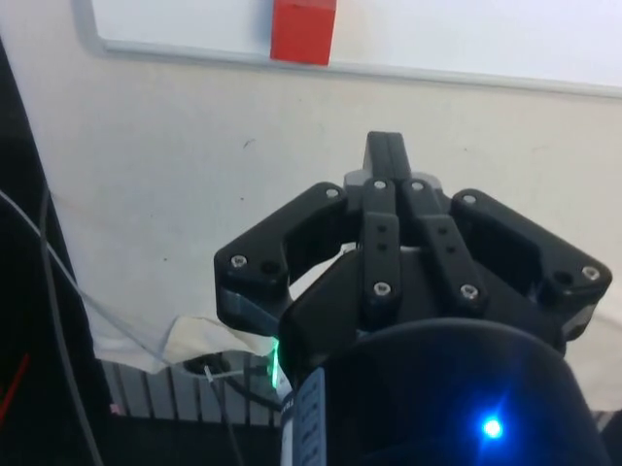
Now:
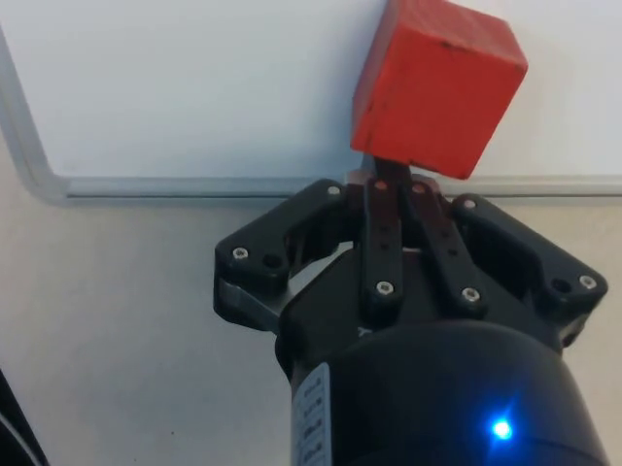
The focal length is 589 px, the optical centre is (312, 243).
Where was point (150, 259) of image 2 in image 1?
[148, 95]
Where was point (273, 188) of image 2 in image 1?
[225, 57]
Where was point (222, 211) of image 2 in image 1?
[194, 68]
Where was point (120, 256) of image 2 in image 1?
[130, 91]
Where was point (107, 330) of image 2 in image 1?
[116, 140]
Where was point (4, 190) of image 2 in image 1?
[65, 43]
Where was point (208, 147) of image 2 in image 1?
[190, 28]
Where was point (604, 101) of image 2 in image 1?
[398, 25]
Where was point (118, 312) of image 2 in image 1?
[124, 128]
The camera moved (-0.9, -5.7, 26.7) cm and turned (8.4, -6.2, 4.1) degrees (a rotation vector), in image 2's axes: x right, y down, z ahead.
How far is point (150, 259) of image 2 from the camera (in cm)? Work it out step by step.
In image 1: (148, 95)
Lens distortion: small
Without the rotation = (148, 95) rotated by (-8.4, 6.2, -4.1) degrees = (211, 196)
Shift in y = 196 - 259 = -63 px
Pixels from centre = 196 - 243 = -47 px
Depth = (focal length * move down - pixels from centre * move ahead) / shift = (589 * (-5.7) - (-47) * 26.7) / (-63) = (-3357.3 - (-1254.9)) / (-63) = -2102.4 / (-63) = 33.4 cm
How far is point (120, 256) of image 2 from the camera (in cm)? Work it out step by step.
In image 1: (130, 91)
Lens distortion: small
Without the rotation = (130, 91) rotated by (-8.4, 6.2, -4.1) degrees = (195, 194)
Shift in x = 195 - 120 = 75 px
Pixels from centre = 195 - 312 = -117 px
Depth = (focal length * move right - pixels from centre * move ahead) / shift = (589 * (-0.9) - (-117) * 26.7) / 75 = (-530.1 - (-3123.9)) / 75 = 2593.8 / 75 = 34.6 cm
